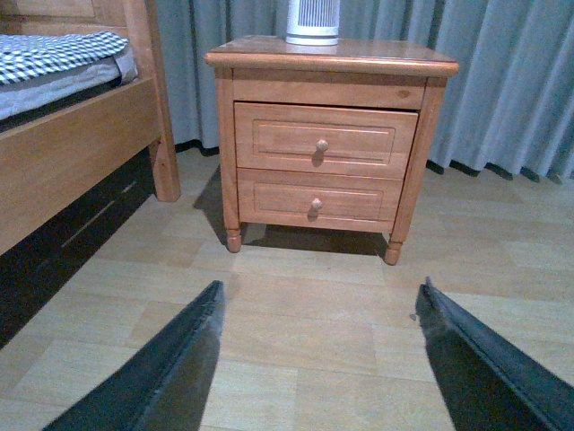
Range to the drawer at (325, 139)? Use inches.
29.6 inches

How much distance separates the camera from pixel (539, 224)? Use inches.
43.6 inches

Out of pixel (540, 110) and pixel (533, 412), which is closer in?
pixel (533, 412)

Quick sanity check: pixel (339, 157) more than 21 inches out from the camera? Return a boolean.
true

